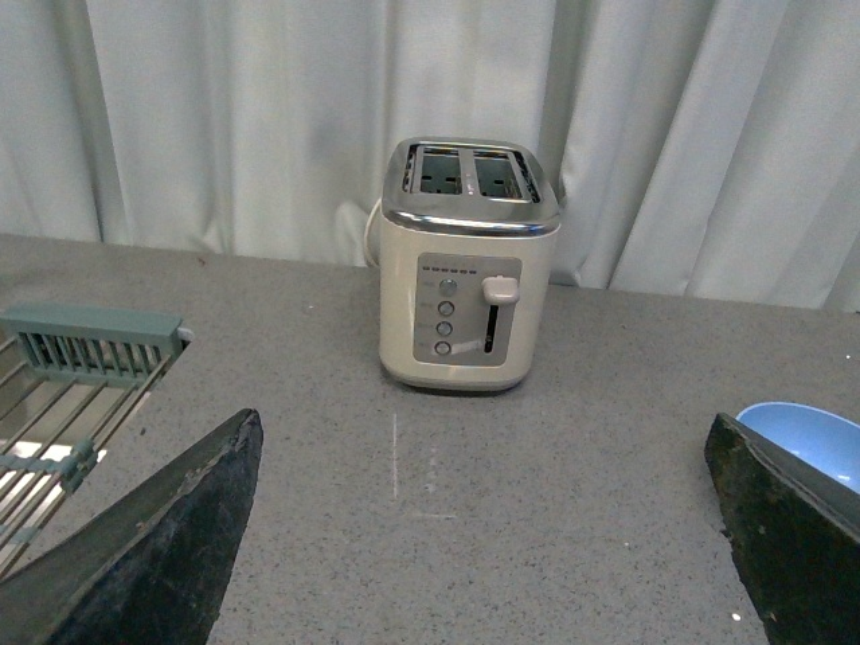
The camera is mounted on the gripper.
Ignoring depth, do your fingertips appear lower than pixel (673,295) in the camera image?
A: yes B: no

A: yes

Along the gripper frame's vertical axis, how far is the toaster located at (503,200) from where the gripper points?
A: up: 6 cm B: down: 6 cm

B: down: 6 cm

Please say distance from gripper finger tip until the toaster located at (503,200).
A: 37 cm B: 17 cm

A: 37 cm

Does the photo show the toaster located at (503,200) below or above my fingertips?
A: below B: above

B: above

